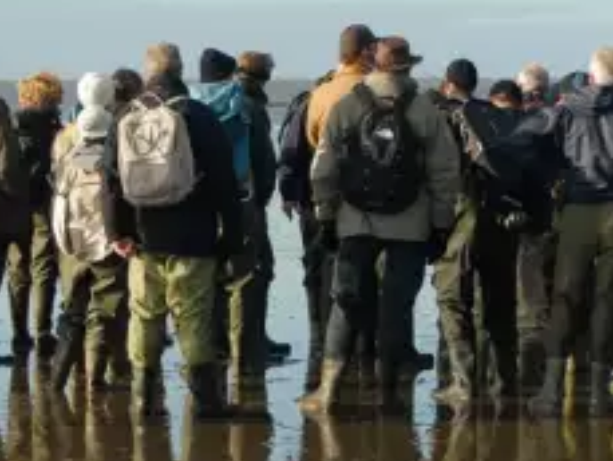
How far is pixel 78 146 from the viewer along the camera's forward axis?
11759 mm

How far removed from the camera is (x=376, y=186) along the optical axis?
10931 mm

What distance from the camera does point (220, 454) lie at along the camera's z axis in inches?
400

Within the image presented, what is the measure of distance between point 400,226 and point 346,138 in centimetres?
50

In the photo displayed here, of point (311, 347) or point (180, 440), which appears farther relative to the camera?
point (311, 347)

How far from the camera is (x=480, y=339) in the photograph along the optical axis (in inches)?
474

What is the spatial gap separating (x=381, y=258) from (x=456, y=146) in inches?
28.6

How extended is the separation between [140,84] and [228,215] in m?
1.16

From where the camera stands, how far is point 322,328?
13232mm

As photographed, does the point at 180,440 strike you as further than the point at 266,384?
No

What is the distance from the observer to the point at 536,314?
40.9 ft

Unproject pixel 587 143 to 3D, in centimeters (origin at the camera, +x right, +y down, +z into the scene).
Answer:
(137, -42, 1127)

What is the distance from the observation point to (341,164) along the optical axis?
1097 centimetres

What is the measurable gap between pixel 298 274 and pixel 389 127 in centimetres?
799

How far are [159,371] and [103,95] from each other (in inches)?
60.2

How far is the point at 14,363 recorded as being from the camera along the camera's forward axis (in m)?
13.1

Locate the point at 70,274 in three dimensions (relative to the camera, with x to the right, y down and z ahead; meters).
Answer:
(-1.22, 0.23, 12.08)

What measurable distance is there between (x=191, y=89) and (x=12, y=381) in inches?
72.1

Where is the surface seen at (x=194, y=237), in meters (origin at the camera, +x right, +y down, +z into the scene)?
(-0.53, 0.03, 10.94)

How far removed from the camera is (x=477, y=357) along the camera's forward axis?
12097 millimetres
